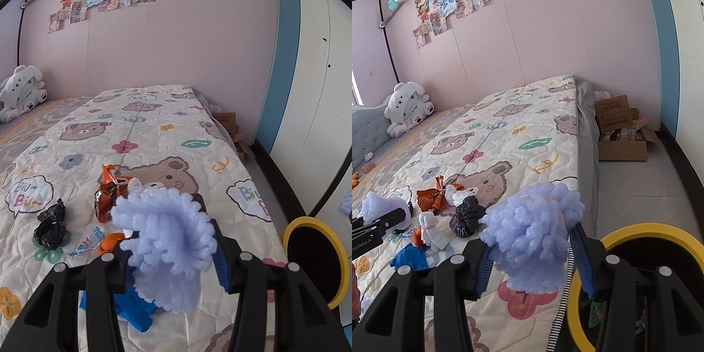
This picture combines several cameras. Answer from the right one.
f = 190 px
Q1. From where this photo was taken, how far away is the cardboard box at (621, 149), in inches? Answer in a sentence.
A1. Along the camera's viewing axis, the cardboard box at (621, 149) is 50.0in out.

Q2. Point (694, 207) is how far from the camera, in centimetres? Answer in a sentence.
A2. Along the camera's viewing axis, point (694, 207) is 74.7cm out.

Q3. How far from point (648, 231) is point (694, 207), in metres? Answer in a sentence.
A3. A straight line from point (694, 207) to point (648, 231) would be 0.887m long.

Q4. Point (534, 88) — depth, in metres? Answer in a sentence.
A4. The camera is separated from point (534, 88) by 1.421m.

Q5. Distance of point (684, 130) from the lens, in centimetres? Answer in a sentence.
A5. Point (684, 130) is at a depth of 84.4cm.

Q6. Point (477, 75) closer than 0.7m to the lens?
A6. no

